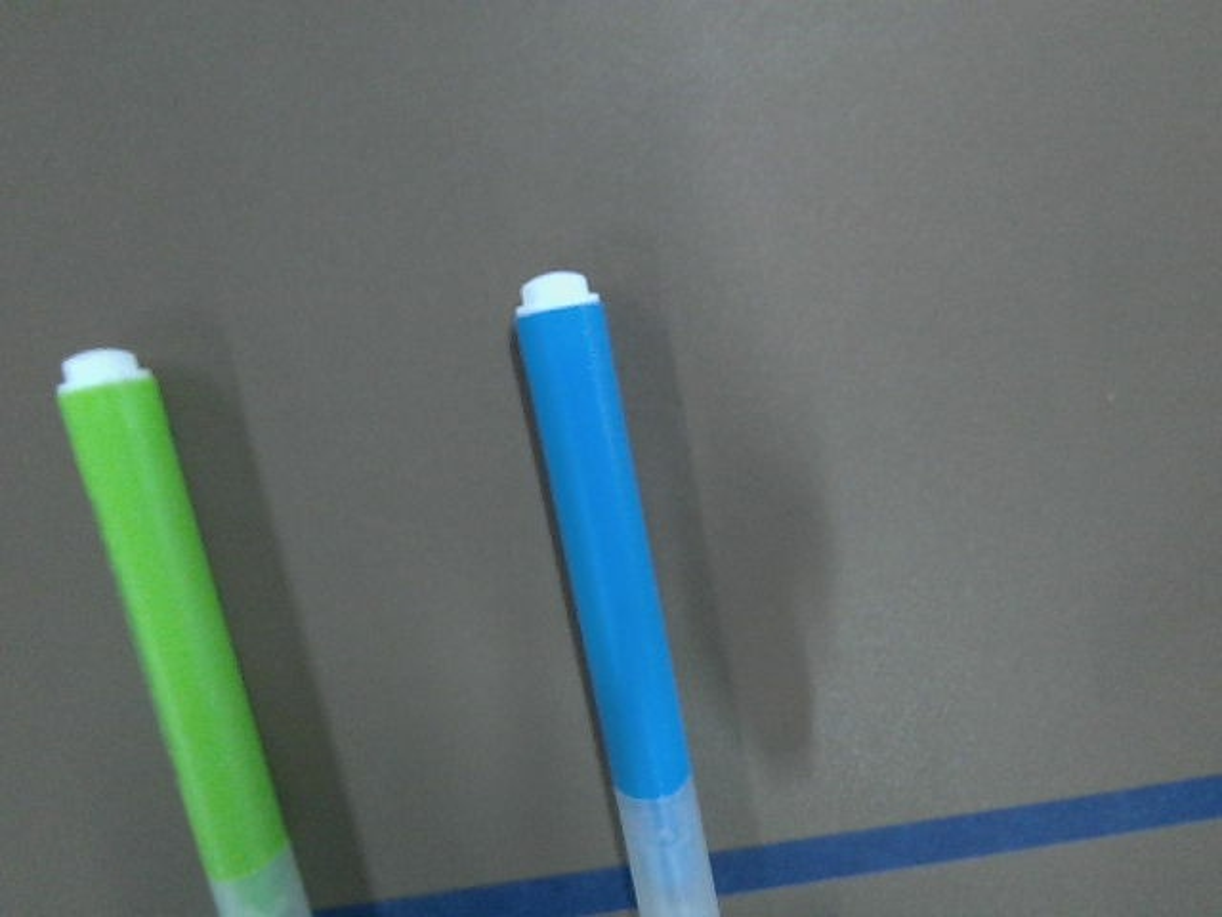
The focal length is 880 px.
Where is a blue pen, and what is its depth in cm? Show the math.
Location: (562, 323)
Opposite edges: (577, 605), (655, 590)
Span in pixels = sqrt((655 - 577)^2 + (605 - 590)^2) = 79 px
Actual span ≈ 1.5 cm
Depth = focal length * actual span / span in pixels = 880 * 1.5 / 79 = 16.7 cm
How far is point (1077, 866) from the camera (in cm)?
18.8
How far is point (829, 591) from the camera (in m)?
0.176
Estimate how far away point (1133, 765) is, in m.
0.186
